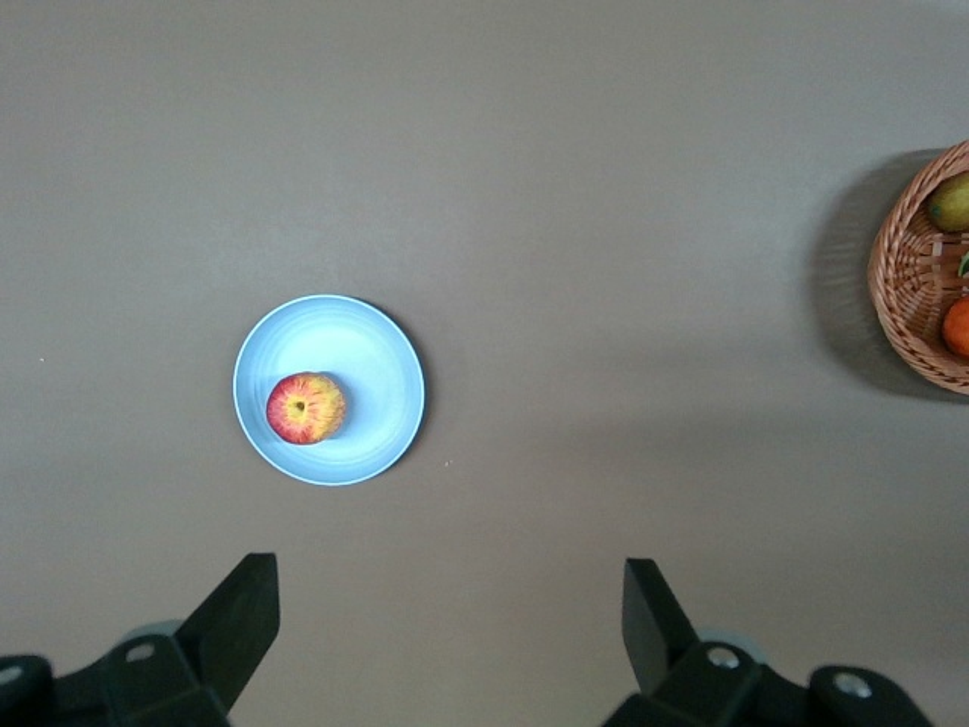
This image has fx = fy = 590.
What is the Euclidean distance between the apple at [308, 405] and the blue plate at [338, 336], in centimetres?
Roughly 8.4 centimetres
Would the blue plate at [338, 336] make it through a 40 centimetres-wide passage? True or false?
True
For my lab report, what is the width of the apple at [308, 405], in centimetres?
Roughly 7.3 centimetres
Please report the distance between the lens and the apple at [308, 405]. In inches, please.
Roughly 22.4 inches
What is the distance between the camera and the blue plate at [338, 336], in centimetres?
Roughly 61.5 centimetres
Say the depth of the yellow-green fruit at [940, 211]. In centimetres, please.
Roughly 54.1 centimetres
